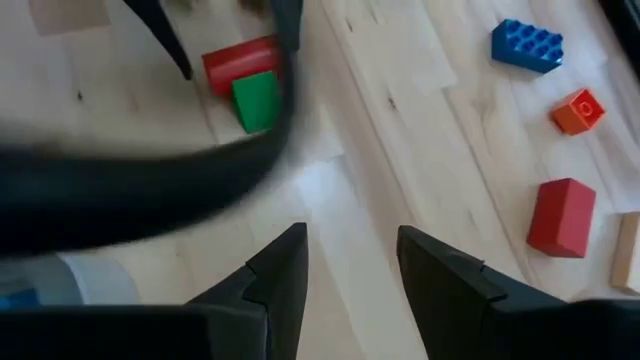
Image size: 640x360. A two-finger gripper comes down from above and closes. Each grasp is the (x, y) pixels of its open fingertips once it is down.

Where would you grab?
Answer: [[492, 11], [500, 76]]

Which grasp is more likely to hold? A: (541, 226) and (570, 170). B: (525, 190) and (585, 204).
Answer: B

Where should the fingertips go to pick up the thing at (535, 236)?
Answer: [[528, 256], [556, 174]]

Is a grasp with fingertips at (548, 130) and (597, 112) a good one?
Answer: Yes

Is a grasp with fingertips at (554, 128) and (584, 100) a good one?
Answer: Yes

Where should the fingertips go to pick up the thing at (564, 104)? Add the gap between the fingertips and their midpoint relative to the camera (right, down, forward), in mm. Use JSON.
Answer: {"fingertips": [[569, 83], [573, 151]], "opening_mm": 73, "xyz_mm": [241, -64, 319]}

